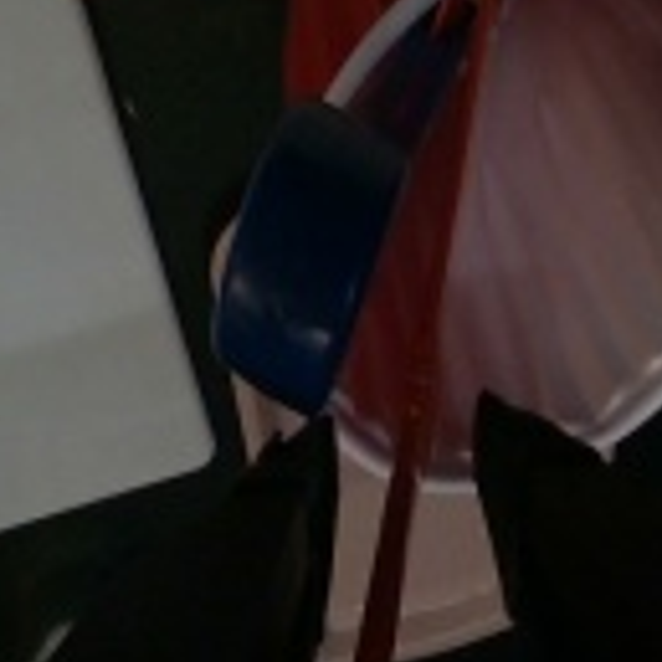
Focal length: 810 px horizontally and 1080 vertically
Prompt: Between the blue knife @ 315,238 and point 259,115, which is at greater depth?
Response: point 259,115

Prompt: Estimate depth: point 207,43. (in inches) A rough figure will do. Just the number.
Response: 9

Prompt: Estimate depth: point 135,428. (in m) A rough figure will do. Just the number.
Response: 0.29

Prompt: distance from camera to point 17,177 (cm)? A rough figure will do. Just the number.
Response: 23

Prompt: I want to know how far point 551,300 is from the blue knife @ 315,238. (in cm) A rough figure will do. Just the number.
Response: 13

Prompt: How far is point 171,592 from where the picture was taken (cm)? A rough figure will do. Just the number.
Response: 9

